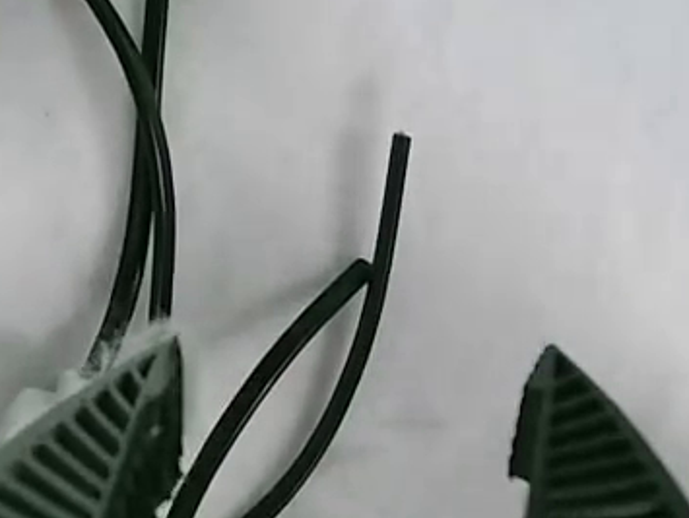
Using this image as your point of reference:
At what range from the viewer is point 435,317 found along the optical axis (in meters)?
0.203

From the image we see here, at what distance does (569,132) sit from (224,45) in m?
0.080

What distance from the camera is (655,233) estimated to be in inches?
8.36

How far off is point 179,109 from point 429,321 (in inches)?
2.91

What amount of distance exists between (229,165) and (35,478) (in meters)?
0.103

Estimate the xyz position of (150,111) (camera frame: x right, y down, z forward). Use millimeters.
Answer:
(-39, -30, 172)

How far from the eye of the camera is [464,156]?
199 millimetres

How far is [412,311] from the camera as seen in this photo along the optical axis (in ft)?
0.662

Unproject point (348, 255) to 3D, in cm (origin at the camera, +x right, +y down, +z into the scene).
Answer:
(0.1, -0.1, 19.6)

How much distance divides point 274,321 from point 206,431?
29mm

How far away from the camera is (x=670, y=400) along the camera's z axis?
221 mm

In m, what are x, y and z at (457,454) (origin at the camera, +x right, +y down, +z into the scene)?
(0.026, 0.045, 0.210)

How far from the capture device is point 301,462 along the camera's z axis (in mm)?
198

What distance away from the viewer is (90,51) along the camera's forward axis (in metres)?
0.174

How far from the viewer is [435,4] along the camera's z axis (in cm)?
19.2

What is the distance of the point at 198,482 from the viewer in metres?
0.187

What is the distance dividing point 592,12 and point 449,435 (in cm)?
10.1

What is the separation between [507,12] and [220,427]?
0.110 meters
